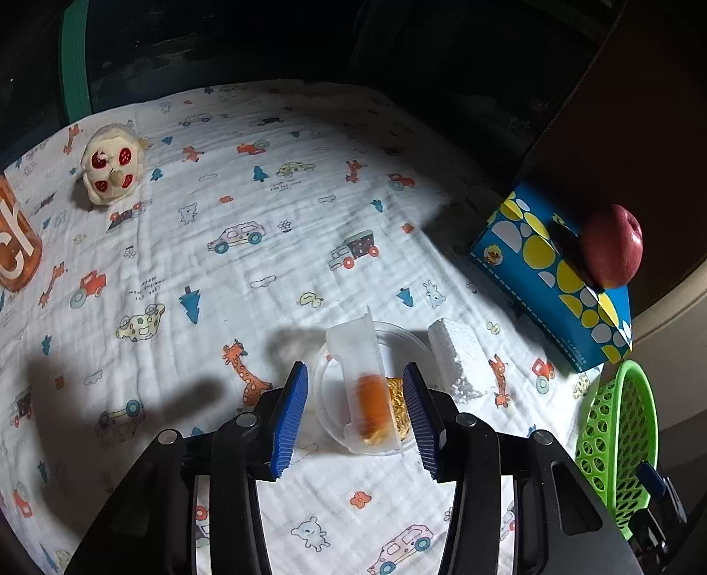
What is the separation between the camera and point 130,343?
151 mm

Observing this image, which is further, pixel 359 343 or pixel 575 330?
pixel 575 330

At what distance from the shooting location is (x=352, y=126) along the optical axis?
0.383 m

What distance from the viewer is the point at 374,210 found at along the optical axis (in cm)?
28.1

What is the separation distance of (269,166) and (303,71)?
36.6 cm

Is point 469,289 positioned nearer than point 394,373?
No

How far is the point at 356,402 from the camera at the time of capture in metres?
0.151

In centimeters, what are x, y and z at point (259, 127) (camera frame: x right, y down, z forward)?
(-13.8, -25.5, 32.4)

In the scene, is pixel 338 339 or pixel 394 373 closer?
pixel 338 339

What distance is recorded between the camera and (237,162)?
0.272 m

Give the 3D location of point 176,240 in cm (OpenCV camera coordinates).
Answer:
(-15.9, -5.4, 20.3)

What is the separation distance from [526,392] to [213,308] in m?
0.286

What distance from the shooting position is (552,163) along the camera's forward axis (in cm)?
27.3

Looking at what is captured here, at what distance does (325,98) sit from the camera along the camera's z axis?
16.19 inches

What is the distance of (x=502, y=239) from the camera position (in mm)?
235

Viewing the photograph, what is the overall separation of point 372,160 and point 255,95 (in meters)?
0.265

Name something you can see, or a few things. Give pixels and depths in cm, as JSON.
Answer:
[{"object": "tub", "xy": [369, 389], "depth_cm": 15.1}, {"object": "foam block", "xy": [460, 361], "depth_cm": 16.9}]

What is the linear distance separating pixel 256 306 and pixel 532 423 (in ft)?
0.876
